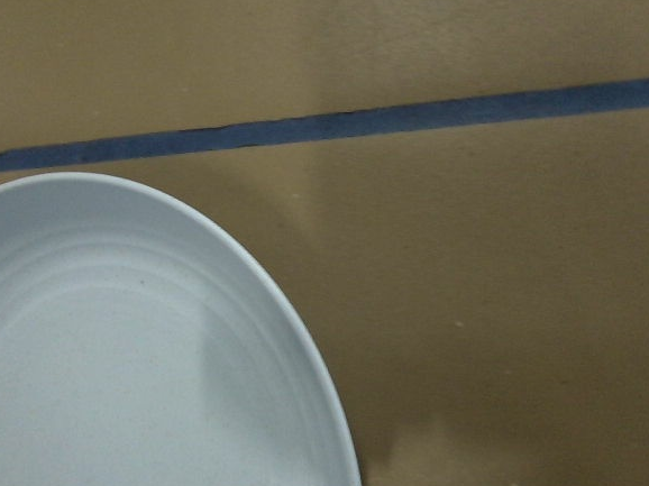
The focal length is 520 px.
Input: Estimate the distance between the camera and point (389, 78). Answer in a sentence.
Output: The depth is 7.6 in.
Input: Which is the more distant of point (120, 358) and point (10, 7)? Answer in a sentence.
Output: Point (10, 7) is the farther one.
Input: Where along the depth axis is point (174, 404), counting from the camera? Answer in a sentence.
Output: The depth is 7.6 in.
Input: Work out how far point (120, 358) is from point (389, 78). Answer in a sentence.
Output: They're about 5.8 in apart.
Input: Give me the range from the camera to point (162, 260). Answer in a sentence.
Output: Its depth is about 7.6 in.
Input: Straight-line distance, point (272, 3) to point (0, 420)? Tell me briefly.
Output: Roughly 8.0 in in a straight line.
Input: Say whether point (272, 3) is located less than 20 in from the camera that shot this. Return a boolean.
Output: True
